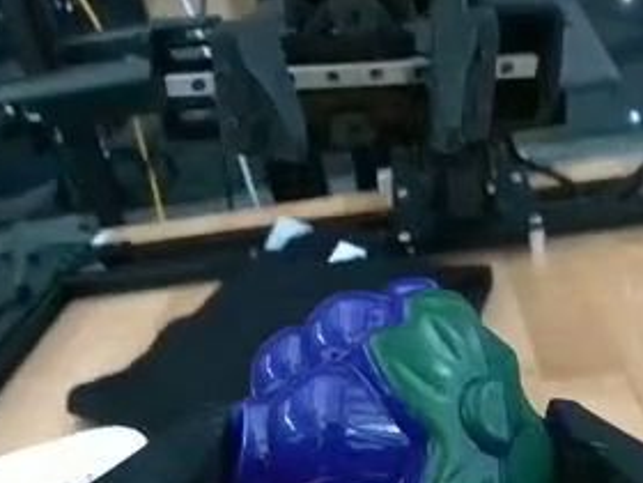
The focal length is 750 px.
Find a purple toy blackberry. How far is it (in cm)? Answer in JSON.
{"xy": [393, 451], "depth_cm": 8.2}
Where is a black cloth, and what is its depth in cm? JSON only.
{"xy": [189, 371], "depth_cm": 49.7}
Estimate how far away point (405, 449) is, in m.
0.083
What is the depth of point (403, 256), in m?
0.590
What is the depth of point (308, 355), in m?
0.094
